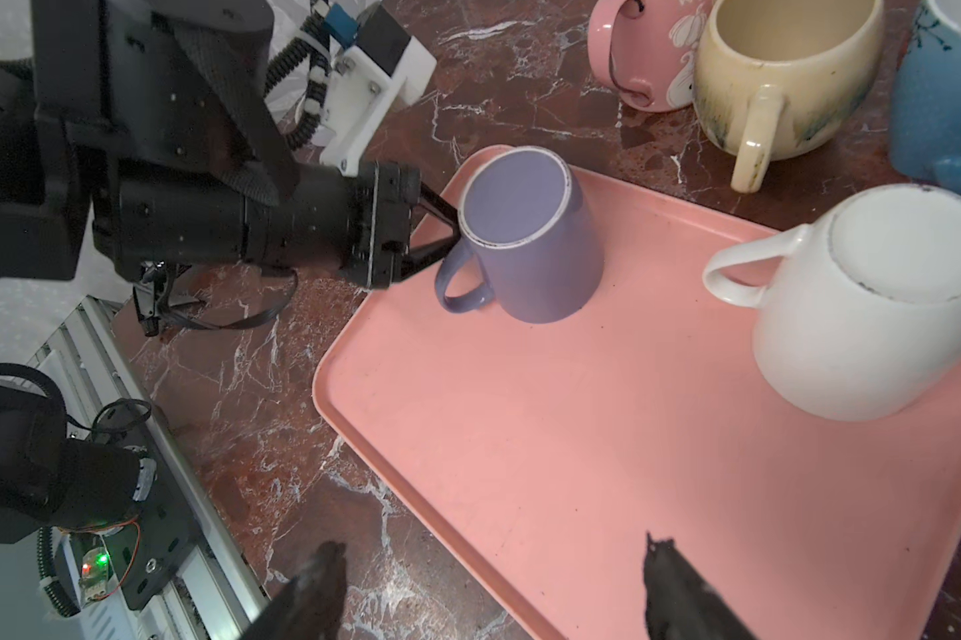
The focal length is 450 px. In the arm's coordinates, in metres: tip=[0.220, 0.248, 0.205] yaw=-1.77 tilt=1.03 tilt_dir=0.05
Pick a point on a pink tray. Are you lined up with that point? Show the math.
Pink tray: at (558, 470)
Spot straight below the gripper: (614, 571)
Gap right in the image ≈ -0.028 m
Gap up in the image ≈ 0.053 m
Image right, in the arm's axes = (cos(yaw), sin(yaw)) = (cos(-1.77), sin(-1.77)) = (-0.198, -0.980)
Image up, in the arm's axes = (-sin(yaw), cos(yaw)) = (0.980, -0.198)
Move = gap right · image right + gap up · image up = -0.028 · (-0.198, -0.980) + 0.053 · (0.980, -0.198) = (0.057, 0.017) m
New position = tip + move = (0.220, 0.248) + (0.057, 0.017) = (0.277, 0.265) m
Distance to move = √(0.057² + 0.017²) = 0.059 m
Lined up (within 0.02 m)? 0.059 ≥ 0.02, so no
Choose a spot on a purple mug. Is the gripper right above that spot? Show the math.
Purple mug: at (524, 236)
Spot straight below the gripper: (614, 571)
Gap right in the image ≈ -0.017 m
Gap up in the image ≈ 0.161 m
Image right, in the arm's axes = (cos(yaw), sin(yaw)) = (cos(-1.77), sin(-1.77)) = (-0.198, -0.980)
Image up, in the arm's axes = (-sin(yaw), cos(yaw)) = (0.980, -0.198)
Move = gap right · image right + gap up · image up = -0.017 · (-0.198, -0.980) + 0.161 · (0.980, -0.198) = (0.161, -0.015) m
New position = tip + move = (0.220, 0.248) + (0.161, -0.015) = (0.381, 0.233) m
Distance to move = √(0.161² + (-0.015)²) = 0.162 m
Lined up (within 0.02 m)? 0.162 ≥ 0.02, so no
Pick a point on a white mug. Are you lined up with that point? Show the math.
White mug: at (869, 319)
Spot straight below the gripper: (614, 571)
Gap right in the image ≈ 0.121 m
Gap up in the image ≈ 0.077 m
Image right, in the arm's axes = (cos(yaw), sin(yaw)) = (cos(-1.77), sin(-1.77)) = (-0.198, -0.980)
Image up, in the arm's axes = (-sin(yaw), cos(yaw)) = (0.980, -0.198)
Move = gap right · image right + gap up · image up = 0.121 · (-0.198, -0.980) + 0.077 · (0.980, -0.198) = (0.052, -0.134) m
New position = tip + move = (0.220, 0.248) + (0.052, -0.134) = (0.272, 0.114) m
Distance to move = √(0.052² + (-0.134)²) = 0.144 m
Lined up (within 0.02 m)? 0.144 ≥ 0.02, so no
